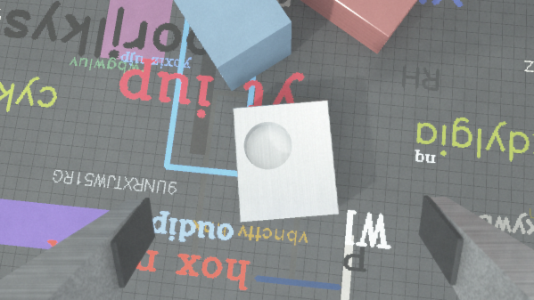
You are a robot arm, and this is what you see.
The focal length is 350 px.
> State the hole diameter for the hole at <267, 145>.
3 cm
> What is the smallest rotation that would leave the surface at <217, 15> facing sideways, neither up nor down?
90 deg
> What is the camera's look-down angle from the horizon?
83 deg
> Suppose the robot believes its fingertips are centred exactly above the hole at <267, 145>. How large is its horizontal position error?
4 cm
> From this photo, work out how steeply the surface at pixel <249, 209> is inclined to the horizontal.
0 deg
